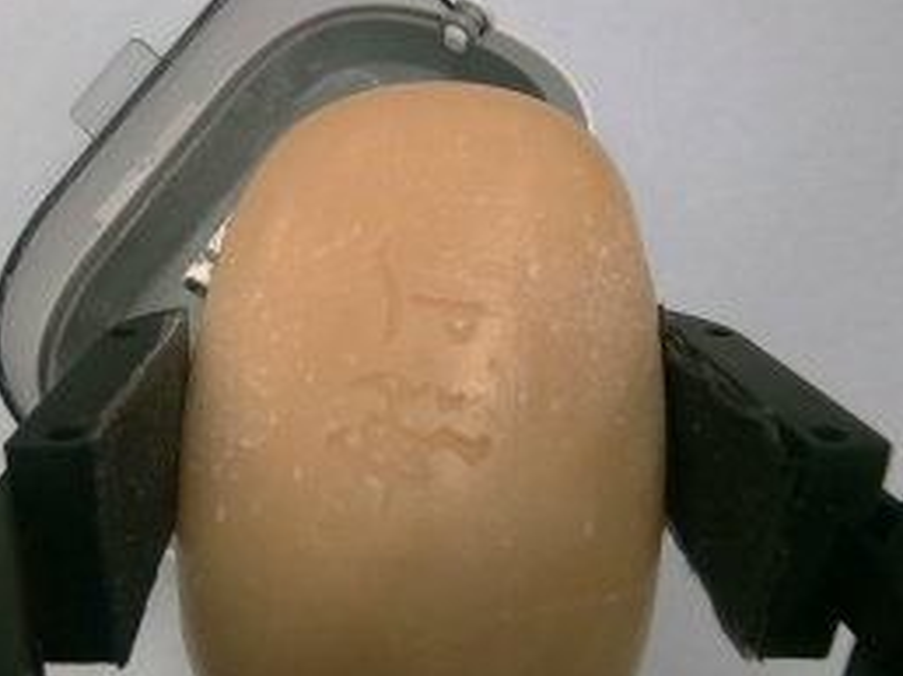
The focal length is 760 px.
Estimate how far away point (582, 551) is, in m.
0.080
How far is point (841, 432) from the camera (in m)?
0.073
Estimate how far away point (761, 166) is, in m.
0.203
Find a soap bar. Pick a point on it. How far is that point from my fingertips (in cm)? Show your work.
Where the fingertips would meet: pixel (397, 349), depth ≈ 10.8 cm
Soap bar: pixel (421, 471), depth ≈ 7.8 cm
Forward = object depth - fingertip depth = 7.8 - 10.8 = -3.0 cm
Right of the fingertips ≈ 0.1 cm
Down from the fingertips ≈ 1.4 cm
Straight-line distance = sqrt(forward^2 + right^2 + down^2) = sqrt((-3.0)^2 + 0.1^2 + 1.4^2) = 3.3 cm
